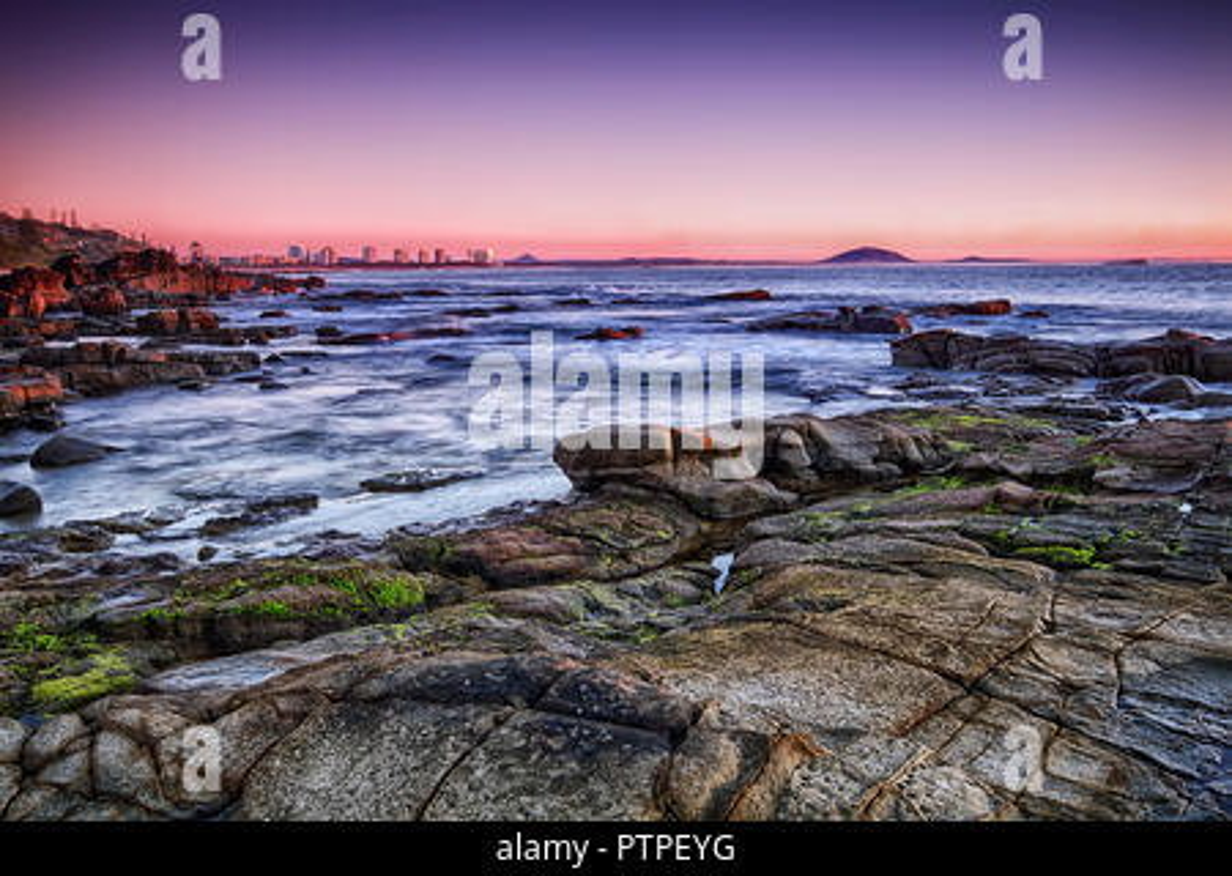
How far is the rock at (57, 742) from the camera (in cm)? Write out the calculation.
Edges: (22, 764), (81, 716)
Physical size ~ 37.8 cm
Size in pixels = sqrt((81 - 22)**2 + (764 - 716)**2) = 76 px
Focal length ~ 770 px
Depth = focal length * physical size / size in pixels = 770 * 37.8 / 76 = 383.0 cm
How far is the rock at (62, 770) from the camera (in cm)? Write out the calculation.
Edges: (35, 778), (90, 777)
Physical size ~ 26.2 cm
Size in pixels = sqrt((90 - 35)**2 + (778 - 777)**2) = 55 px
Depth = focal length * physical size / size in pixels = 770 * 26.2 / 55 = 366.8 cm
